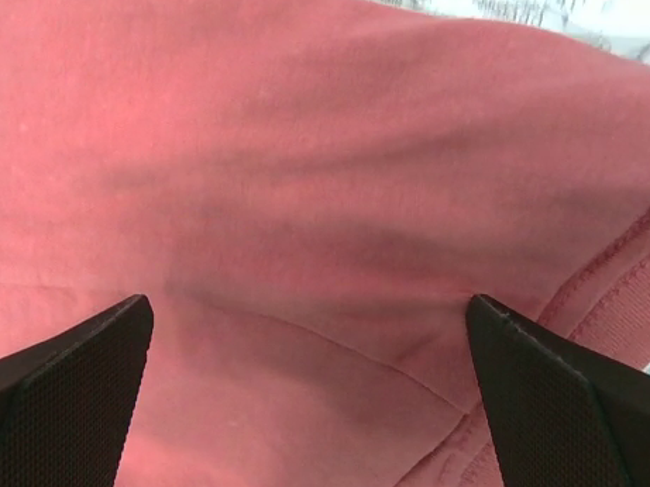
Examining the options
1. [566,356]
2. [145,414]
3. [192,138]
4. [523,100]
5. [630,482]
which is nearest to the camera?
[630,482]

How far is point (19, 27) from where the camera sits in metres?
0.167

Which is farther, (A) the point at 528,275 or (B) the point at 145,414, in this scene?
(B) the point at 145,414

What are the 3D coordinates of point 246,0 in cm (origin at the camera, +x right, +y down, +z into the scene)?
(-2.2, -6.7, 15.0)

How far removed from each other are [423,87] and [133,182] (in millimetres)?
90

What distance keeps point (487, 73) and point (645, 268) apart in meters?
0.063

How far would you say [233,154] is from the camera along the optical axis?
0.157 metres

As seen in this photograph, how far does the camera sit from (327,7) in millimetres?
146

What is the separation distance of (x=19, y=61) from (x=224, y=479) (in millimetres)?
149

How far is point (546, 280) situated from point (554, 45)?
0.196ft

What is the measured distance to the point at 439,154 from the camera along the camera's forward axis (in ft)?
0.475

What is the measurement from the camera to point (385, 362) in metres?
0.163

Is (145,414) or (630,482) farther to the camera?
(145,414)

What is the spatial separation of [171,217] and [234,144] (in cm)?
3.1

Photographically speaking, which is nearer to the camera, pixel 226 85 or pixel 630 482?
pixel 630 482

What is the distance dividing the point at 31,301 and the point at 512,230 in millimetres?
157

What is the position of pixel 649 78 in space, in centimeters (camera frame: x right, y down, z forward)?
(7.8, -4.0, 13.2)

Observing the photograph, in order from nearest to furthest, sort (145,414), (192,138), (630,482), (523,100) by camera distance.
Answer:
(630,482) → (523,100) → (192,138) → (145,414)

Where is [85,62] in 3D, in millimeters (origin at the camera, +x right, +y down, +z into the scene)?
(-72, -55, 164)

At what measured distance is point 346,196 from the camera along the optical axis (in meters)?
0.152

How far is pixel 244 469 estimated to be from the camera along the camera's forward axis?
0.179 m

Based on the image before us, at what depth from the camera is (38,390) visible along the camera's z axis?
0.088 metres

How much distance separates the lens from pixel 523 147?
0.458 feet
